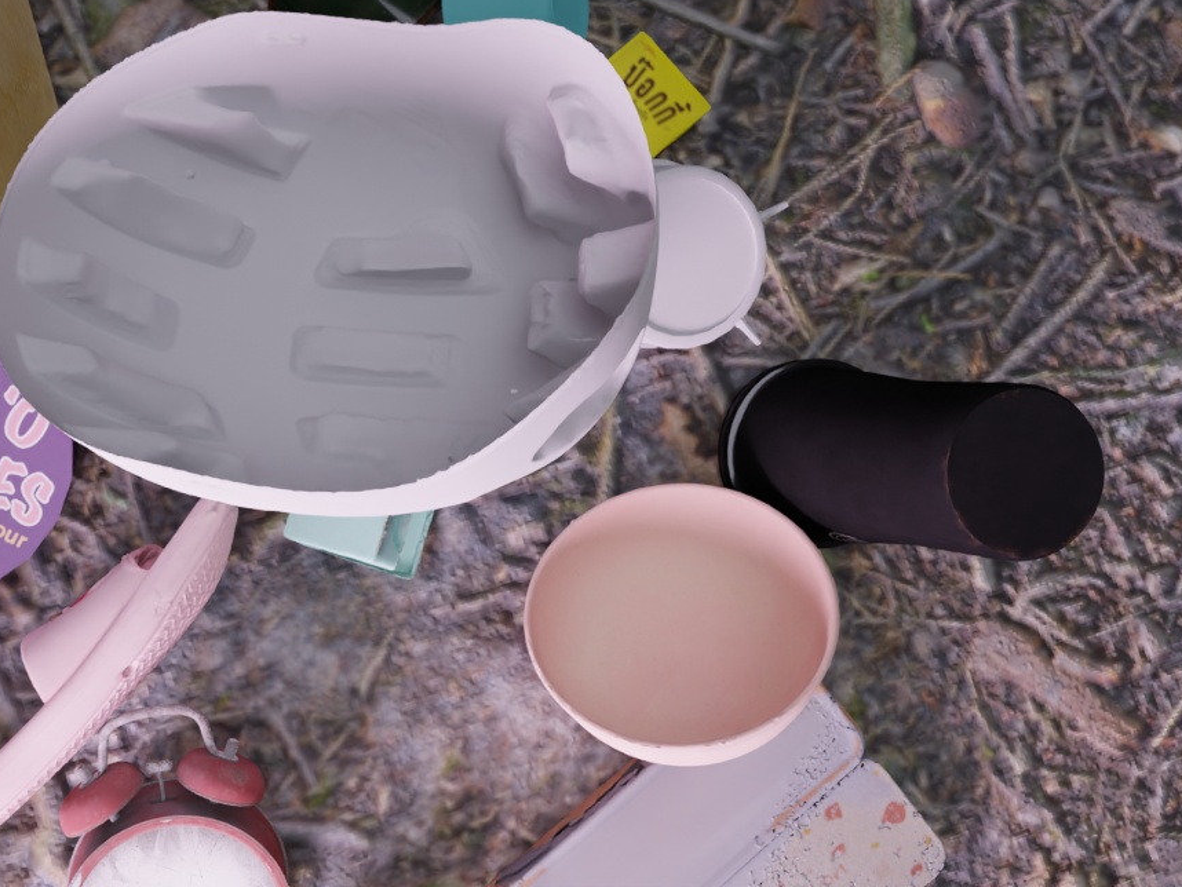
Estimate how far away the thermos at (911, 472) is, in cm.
61.8
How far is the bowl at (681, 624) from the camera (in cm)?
64.8
